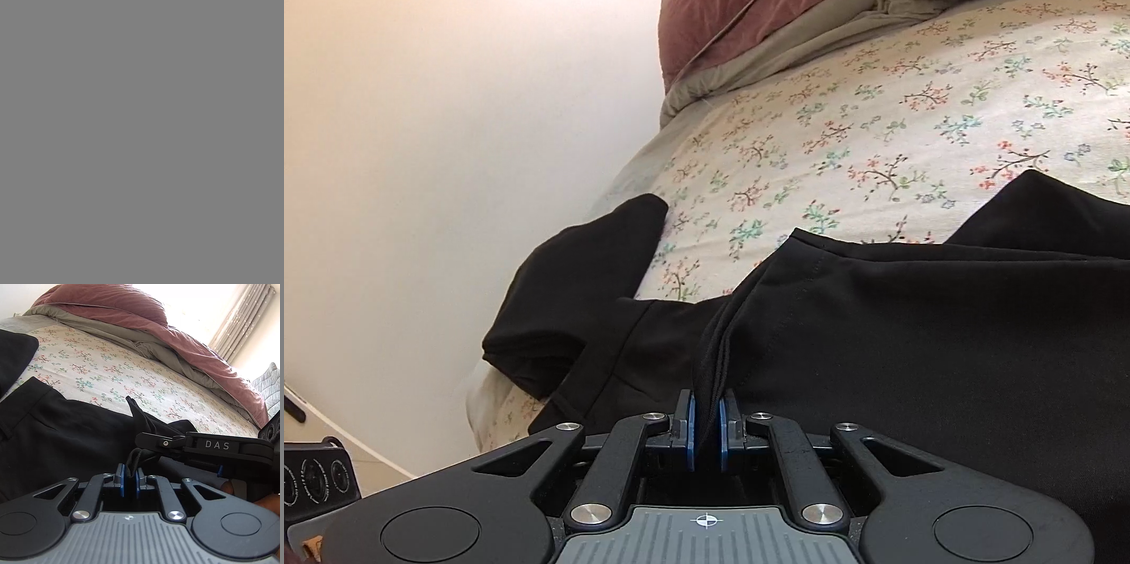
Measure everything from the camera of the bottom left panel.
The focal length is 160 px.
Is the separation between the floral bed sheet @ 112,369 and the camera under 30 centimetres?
no

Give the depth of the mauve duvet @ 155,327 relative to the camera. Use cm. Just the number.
66.3

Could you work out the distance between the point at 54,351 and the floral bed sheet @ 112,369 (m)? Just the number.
0.186

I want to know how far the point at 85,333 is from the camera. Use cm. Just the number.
63.4

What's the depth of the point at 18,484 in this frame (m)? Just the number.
0.126

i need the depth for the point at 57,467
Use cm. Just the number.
16.5

